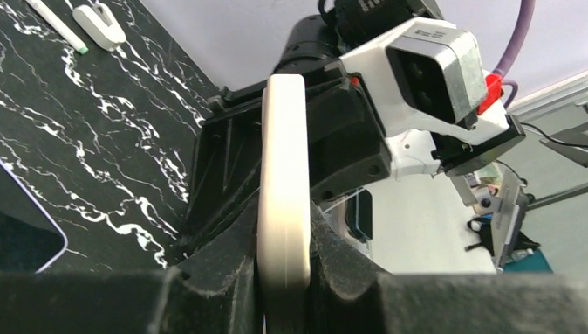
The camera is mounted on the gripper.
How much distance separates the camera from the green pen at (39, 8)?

approx. 45.0 cm

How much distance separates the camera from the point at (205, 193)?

approx. 20.3 cm

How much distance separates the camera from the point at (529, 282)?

approx. 3.4 cm

